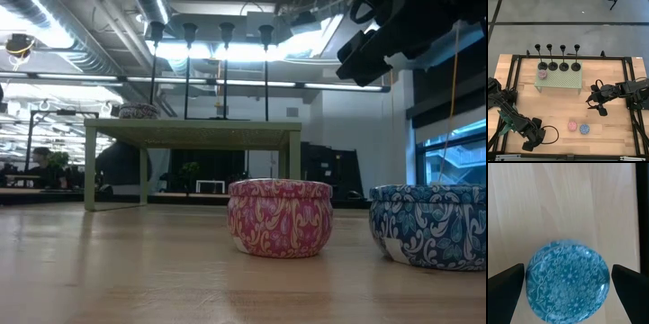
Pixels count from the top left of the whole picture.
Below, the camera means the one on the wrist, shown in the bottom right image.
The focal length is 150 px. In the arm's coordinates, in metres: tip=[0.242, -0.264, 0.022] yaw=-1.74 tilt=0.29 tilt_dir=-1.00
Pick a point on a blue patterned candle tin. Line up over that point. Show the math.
Blue patterned candle tin: at (567, 281)
Spot straight below the gripper: (567, 270)
Error right in the picture ≈ -0.003 m
Error up in the picture ≈ -0.006 m
Picture right, in the arm's axes = (cos(yaw), sin(yaw)) = (cos(-1.74), sin(-1.74)) = (-0.168, -0.986)
Picture up, in the arm's axes = (-sin(yaw), cos(yaw)) = (0.986, -0.168)
Move = error right × picture right + error up × picture up = -0.003 × (-0.168, -0.986) + (-0.006) × (0.986, -0.168) = (-0.005, 0.004) m
Goal = tip + move = (0.242, -0.264) + (-0.005, 0.004) = (0.237, -0.260) m
Distance to move = √((-0.005)² + 0.004²) = 0.006 m
Lined up before moving (within 0.02 m)? 0.006 < 0.02, so yes
